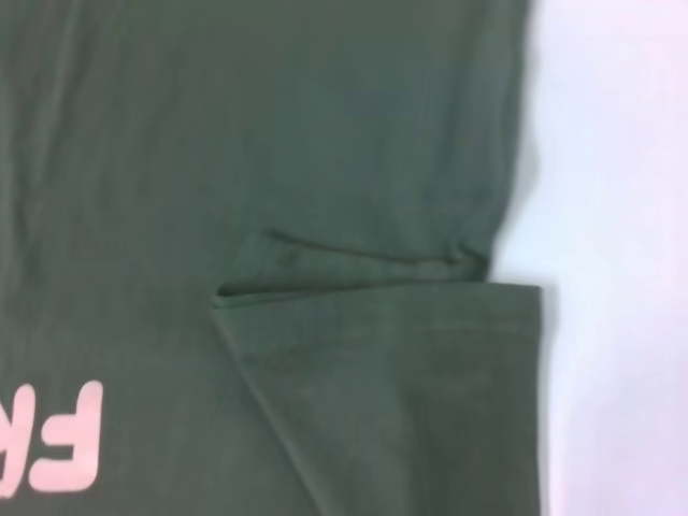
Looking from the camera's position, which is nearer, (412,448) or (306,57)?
(412,448)

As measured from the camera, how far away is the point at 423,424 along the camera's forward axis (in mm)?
243

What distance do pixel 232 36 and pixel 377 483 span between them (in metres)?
0.231

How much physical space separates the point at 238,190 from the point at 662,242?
0.182 metres

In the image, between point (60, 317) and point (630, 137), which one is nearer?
point (630, 137)

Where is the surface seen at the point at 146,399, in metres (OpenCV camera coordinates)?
(-0.089, 0.061, 0.288)

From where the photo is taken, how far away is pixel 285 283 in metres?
0.281

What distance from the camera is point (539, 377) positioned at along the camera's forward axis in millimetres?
245

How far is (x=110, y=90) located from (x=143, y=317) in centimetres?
13.0

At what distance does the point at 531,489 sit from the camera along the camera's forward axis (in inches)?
9.19

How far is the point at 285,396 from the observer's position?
0.262 metres

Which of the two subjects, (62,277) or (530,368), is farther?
(62,277)

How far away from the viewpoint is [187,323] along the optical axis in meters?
0.293

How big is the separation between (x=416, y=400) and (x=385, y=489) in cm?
3.4

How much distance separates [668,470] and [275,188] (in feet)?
0.633

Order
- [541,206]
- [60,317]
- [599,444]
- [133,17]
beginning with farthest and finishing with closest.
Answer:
[133,17] → [60,317] → [541,206] → [599,444]

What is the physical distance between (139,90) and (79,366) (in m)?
0.144

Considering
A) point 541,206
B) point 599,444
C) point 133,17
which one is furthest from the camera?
point 133,17

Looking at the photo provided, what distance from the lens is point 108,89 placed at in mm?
349

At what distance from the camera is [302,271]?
0.281 metres

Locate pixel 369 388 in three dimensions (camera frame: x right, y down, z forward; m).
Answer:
(0.007, 0.050, 0.251)

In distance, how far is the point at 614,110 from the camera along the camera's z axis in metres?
0.269

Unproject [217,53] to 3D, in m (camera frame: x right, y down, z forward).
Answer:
(-0.068, -0.106, 0.336)
